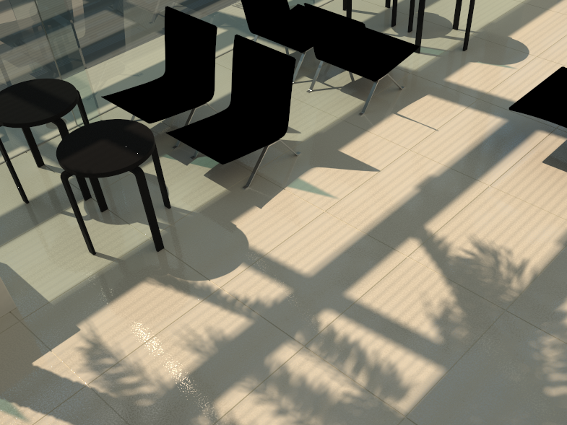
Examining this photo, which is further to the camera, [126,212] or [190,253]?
[126,212]

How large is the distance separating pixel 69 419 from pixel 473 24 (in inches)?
245

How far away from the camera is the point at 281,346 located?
4.05 meters

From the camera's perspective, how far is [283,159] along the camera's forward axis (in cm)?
571

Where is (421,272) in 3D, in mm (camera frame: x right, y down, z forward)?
(999, 432, 4516)

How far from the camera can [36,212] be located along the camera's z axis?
5.32 meters

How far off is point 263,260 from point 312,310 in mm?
631

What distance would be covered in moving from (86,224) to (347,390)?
261 centimetres

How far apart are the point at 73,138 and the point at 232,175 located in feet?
4.56

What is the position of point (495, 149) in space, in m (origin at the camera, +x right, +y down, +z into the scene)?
(1.87, -0.55, 5.66)

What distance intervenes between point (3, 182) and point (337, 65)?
127 inches

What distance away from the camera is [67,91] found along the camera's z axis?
17.1ft

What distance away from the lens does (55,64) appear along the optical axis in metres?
5.94

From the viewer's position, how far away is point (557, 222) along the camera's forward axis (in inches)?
191

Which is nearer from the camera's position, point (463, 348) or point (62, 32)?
point (463, 348)

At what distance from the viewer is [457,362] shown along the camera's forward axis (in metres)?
3.86

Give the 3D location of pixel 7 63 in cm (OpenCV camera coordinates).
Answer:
(-231, -122, 562)

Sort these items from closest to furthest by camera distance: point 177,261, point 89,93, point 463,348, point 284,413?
point 284,413 < point 463,348 < point 177,261 < point 89,93

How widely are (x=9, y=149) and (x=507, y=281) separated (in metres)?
4.44

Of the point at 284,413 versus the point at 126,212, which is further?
the point at 126,212

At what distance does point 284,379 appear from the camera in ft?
12.6

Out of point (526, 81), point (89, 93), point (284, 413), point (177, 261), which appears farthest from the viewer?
point (526, 81)

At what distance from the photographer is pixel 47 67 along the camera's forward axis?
589 cm
